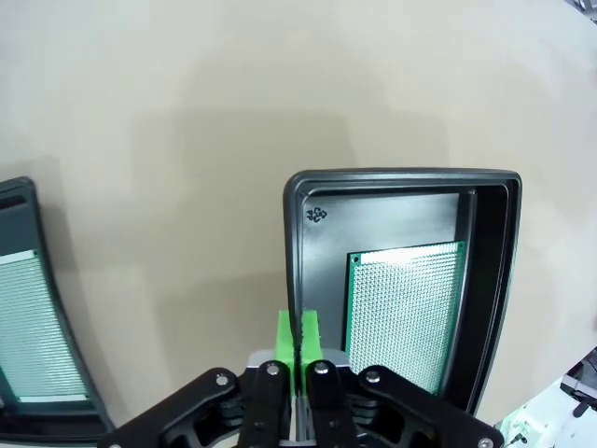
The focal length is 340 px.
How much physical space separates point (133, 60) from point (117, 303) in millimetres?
164

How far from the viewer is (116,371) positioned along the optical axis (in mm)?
206

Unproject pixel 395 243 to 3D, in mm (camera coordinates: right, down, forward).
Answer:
(47, 7, 161)

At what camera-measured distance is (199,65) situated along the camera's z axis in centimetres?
19.8

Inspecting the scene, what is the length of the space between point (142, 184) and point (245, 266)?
88 mm

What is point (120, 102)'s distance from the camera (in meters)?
0.19

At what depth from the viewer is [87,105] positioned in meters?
0.18

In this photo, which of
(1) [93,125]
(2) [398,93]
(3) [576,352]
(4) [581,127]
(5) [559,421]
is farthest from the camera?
(5) [559,421]

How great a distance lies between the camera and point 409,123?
245 mm

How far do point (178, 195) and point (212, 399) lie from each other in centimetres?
14.4

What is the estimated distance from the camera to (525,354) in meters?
0.33

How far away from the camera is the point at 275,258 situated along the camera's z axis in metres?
0.23

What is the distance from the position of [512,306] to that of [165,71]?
391mm

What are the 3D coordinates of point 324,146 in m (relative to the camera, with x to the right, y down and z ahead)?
(0.018, -0.057, 0.228)

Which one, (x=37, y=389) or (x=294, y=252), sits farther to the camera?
(x=37, y=389)

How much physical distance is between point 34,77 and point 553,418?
3.056 ft

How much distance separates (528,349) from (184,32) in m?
0.49

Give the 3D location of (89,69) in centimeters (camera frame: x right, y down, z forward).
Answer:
(-14.0, -10.6, 17.6)

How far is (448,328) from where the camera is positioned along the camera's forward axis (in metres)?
0.18

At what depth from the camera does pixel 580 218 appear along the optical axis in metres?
0.34

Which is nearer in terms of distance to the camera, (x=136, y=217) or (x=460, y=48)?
(x=136, y=217)

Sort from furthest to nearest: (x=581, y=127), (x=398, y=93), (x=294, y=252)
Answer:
1. (x=581, y=127)
2. (x=398, y=93)
3. (x=294, y=252)
